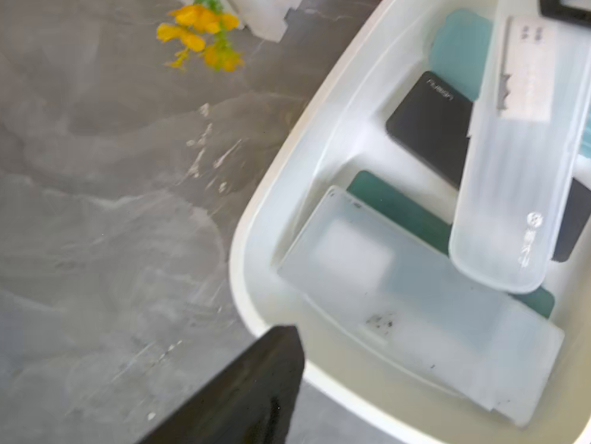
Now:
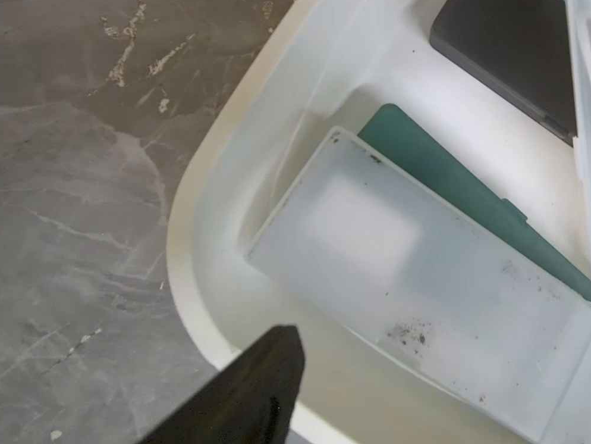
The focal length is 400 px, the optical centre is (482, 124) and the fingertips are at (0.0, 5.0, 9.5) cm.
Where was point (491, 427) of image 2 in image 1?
[443, 391]
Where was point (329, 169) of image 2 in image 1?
[328, 214]
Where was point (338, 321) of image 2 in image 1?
[335, 315]
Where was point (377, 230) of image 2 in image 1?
[363, 255]
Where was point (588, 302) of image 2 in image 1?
[510, 296]
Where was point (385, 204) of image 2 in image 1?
[368, 237]
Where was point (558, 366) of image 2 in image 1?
[488, 343]
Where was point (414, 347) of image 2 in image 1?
[385, 330]
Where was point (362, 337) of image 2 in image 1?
[348, 331]
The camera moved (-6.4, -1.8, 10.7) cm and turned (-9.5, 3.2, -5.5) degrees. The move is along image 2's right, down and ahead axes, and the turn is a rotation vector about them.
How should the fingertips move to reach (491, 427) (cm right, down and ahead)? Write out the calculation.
Match in image 1: (443, 391)
Lens distortion: small
Corrected for the turn = (443, 391) rotated by (9.5, -3.2, 5.5) degrees = (404, 300)
Shift in y = 300 - 427 = -127 px
Pixels from centre = 300 - 124 = 176 px
Depth = (focal length · move down - pixels from centre · move ahead) / shift = (400 · (-1.8) - 176 · 10.7) / (-127) = (-720 - 1883.2) / (-127) = -2603.2 / (-127) = 20.5 cm
Right of the camera ≈ 0.5 cm
Down from the camera ≈ 14.6 cm
From the fingertips = (right, down, depth) - fingertips = (0.5, 14.6, 20.5) - (0.0, 5.0, 9.5) = (0.5, 9.6, 11.0) cm
Is that point where the fingertips would close? no
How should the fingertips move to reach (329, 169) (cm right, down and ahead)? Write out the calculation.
Match in image 1: (328, 214)
Lens distortion: small, but non-square pixels can throw off triangulation
Depth by eye ≈ 19.1 cm
Right of the camera = (x - centre x) · depth / focal length = (329 - 482) · 19.1 / 400 = -7.3 cm
Down from the camera = (y - centre y) · depth / focal length = (169 - 124) · 19.1 / 400 = 2.1 cm
From the fingertips = (right, down, depth) - fingertips = (-7.3, 2.1, 19.1) - (0.0, 5.0, 9.5) = (-7.3, -2.9, 9.6) cm
Is that point where the fingertips would close? no
